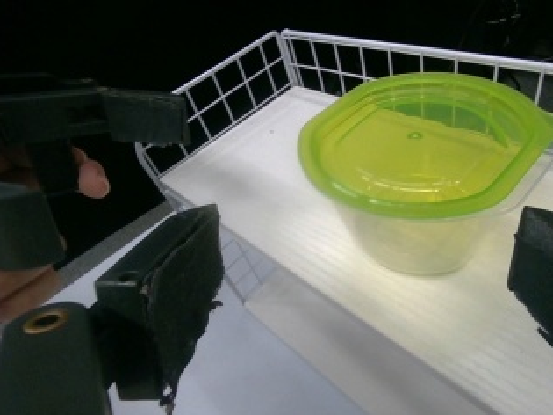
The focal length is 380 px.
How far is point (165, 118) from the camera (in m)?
0.179
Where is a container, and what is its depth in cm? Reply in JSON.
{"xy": [427, 218], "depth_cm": 13.4}
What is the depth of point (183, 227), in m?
0.078
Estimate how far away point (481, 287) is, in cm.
17.9
